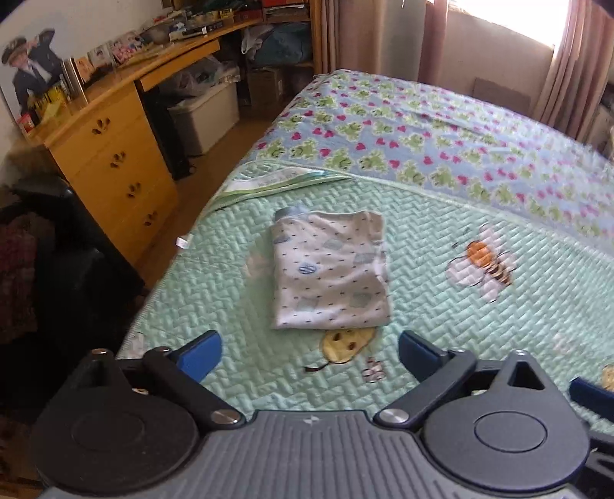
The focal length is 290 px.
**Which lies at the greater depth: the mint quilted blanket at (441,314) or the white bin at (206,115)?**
the white bin

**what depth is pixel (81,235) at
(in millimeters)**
656 millimeters

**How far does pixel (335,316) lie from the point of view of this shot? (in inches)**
15.8 inches

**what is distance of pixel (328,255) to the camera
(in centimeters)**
44.6 centimeters

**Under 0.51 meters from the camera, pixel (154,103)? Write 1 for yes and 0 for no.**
0

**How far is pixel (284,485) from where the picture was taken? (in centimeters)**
4.0 centimeters

